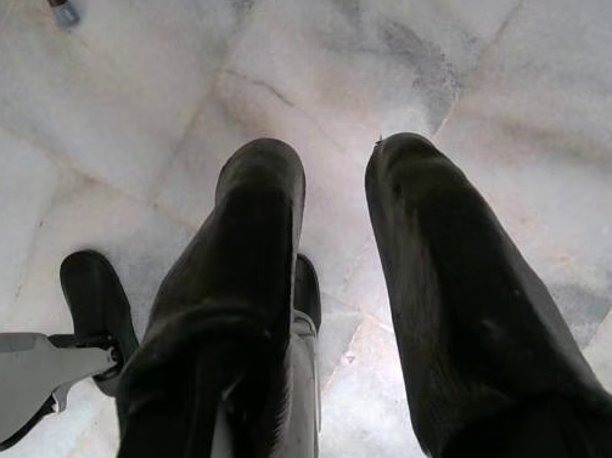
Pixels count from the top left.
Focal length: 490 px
Is distance camera to the spot at (6, 32) smaller than 17 inches?
no
what depth is the spot at (602, 75) at
I need it in inches. Reply in plain English.
It's about 23.9 inches away.
Of the spot at (17, 361) and the spot at (604, 261), which lies nearer to the camera? Reply in plain English.
Looks like the spot at (17, 361).
Depth estimate for the spot at (0, 235), please. I need it in inches. Reply in plain English.
25.1 inches, roughly.
Camera-to-spot at (51, 175) range, in inches? Reply in plain English.
Around 24.8 inches.
Could you estimate how far the spot at (152, 173) is from the camera, in inches? Reply in plain English.
Its depth is about 24.6 inches.
